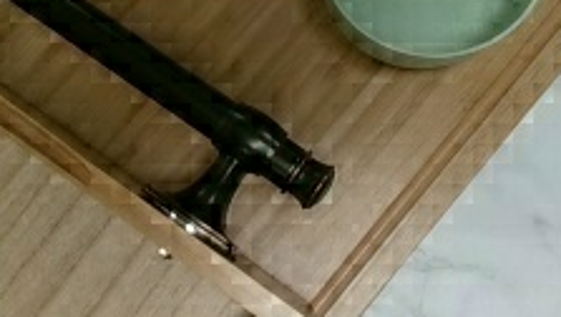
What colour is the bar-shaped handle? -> Black
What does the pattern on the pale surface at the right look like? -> Faint marble-like veins
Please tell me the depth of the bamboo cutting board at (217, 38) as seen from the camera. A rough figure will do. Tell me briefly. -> The camera is 44 centimeters from the bamboo cutting board at (217, 38).
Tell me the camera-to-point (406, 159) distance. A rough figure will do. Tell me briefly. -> 43 centimeters from the camera.
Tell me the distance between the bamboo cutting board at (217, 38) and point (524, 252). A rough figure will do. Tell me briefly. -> 21 centimeters or so.
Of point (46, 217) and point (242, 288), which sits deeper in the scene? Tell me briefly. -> I think point (46, 217).
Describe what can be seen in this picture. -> A wooden tray with a black handle along one edge holds a pale green round dish, with a pale marbled surface to the right and a wood-grain surface at the lower left.
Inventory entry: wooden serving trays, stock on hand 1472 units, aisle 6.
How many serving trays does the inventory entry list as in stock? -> 1472 units
